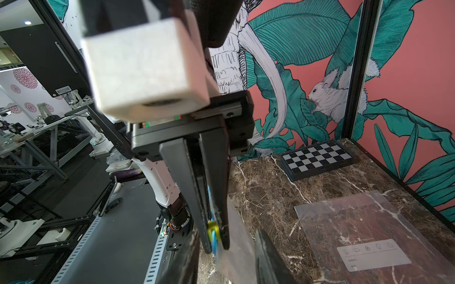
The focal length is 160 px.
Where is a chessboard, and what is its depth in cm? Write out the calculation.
Location: (323, 157)
Edges: (283, 168), (346, 150)
Size in pixels = √((346 - 283)² + (168 - 150)²) = 66 px
Physical size ≈ 24.8 cm
Distance from the camera = focal length × physical size / size in pixels = 160 × 24.8 / 66 = 60.1 cm
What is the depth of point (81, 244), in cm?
64.8
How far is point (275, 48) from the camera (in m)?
0.580
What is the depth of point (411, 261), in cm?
37.3
